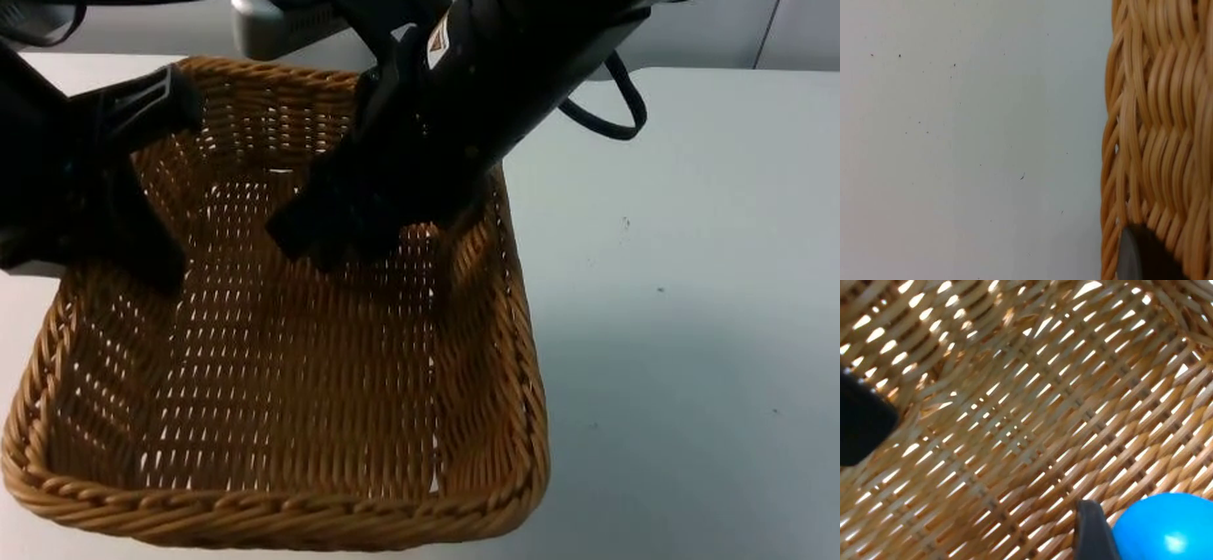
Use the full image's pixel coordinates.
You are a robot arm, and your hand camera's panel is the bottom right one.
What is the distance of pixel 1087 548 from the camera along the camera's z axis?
8.7cm

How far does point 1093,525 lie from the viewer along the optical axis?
0.10m

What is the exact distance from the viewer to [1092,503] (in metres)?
0.12

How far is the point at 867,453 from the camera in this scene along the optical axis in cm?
11.8

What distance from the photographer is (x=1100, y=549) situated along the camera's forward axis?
0.09 meters

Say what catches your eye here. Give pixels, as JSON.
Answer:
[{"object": "blue ball", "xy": [1166, 528]}]
